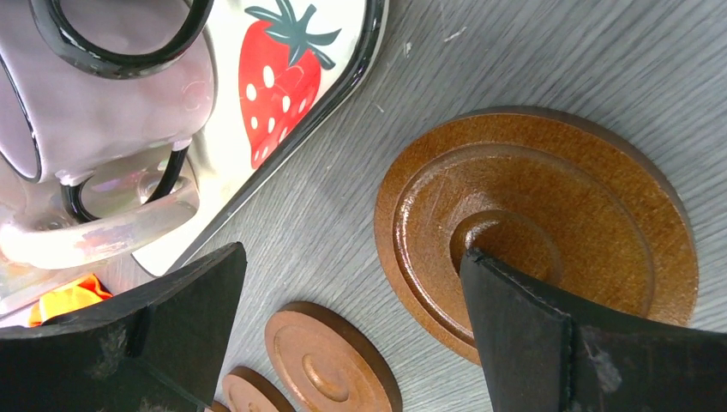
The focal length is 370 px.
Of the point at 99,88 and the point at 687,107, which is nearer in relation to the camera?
the point at 687,107

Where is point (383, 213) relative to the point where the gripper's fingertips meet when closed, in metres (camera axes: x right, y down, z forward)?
(0.014, -0.017, 0.011)

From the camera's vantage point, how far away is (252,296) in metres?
0.28

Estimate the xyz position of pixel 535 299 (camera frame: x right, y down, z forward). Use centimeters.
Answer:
(4.4, 2.2, 9.1)

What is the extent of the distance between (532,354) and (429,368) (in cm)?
11.7

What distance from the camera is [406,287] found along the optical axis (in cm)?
16.6

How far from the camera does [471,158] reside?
0.419 ft

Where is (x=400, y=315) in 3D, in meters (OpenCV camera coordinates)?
(0.022, 0.055, 0.193)

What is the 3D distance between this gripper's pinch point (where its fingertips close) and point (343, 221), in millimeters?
44

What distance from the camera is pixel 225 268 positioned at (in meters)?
0.13

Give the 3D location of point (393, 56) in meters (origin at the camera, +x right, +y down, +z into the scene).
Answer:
(0.013, -0.058, 0.140)

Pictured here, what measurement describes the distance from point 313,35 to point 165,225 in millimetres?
120

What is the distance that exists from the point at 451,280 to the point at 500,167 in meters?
0.05

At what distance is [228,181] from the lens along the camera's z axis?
0.23 meters

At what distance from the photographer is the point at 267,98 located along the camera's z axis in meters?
0.18

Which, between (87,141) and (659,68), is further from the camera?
(87,141)

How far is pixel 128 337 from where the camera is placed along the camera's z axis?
76 millimetres

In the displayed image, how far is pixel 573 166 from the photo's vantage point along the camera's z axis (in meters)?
0.11

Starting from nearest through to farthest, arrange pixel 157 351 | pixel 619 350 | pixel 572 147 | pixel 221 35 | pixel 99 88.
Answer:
pixel 619 350 → pixel 157 351 → pixel 572 147 → pixel 99 88 → pixel 221 35

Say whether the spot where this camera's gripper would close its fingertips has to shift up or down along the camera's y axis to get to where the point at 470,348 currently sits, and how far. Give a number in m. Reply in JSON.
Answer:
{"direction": "down", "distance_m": 0.042}

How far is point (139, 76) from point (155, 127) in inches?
2.20

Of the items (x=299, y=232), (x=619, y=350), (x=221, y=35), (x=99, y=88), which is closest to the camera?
(x=619, y=350)

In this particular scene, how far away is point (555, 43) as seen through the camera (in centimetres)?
10.9

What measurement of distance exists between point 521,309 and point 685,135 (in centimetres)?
6.6

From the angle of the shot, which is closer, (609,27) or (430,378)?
(609,27)

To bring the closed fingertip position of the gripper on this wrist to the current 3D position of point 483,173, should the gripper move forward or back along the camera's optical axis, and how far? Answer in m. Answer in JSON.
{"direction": "back", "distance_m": 0.022}

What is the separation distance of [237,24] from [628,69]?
0.16 meters
